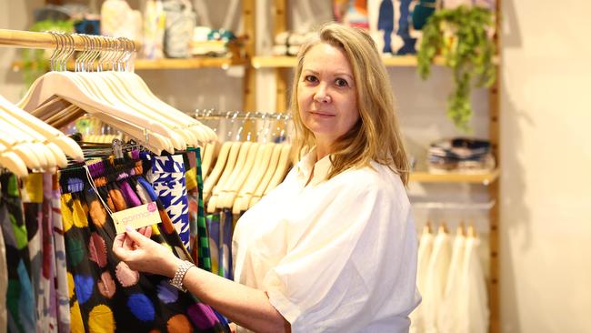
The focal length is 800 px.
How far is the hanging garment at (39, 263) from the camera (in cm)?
137.6
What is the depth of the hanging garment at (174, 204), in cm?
192.5
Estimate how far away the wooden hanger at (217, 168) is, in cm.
267.0
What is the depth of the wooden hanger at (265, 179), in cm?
260.7
